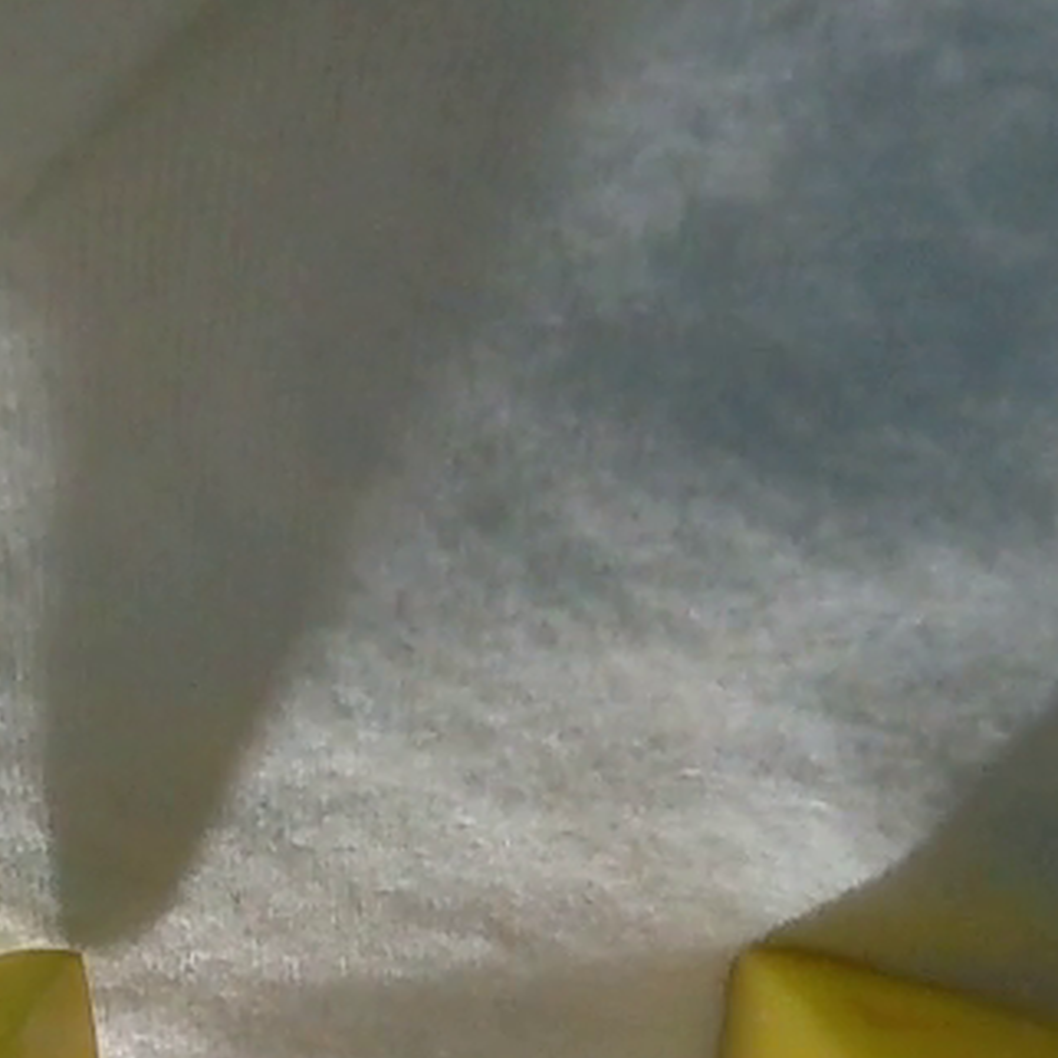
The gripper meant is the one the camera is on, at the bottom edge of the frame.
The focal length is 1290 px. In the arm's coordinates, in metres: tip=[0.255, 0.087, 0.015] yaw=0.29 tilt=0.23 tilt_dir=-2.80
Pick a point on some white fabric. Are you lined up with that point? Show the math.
White fabric: pixel (957, 218)
Going straight down, the gripper lands at: (415, 988)
Offset right in the image ~ 0.028 m
Offset up in the image ~ 0.058 m
Image right, in the arm's axes = (cos(yaw), sin(yaw)) = (cos(0.29), sin(0.29)) = (0.958, 0.286)
Image up, in the arm's axes = (-sin(yaw), cos(yaw)) = (-0.286, 0.958)
Move = offset right * image right + offset up * image up = 0.028 * (0.958, 0.286) + 0.058 * (-0.286, 0.958) = (0.010, 0.064) m
New position = tip + move = (0.255, 0.087) + (0.010, 0.064) = (0.265, 0.151) m
Distance to move = sqrt(0.010**2 + 0.064**2) = 0.065 m
Lined up (within 0.02 m)? 0.065 >= 0.02, so no
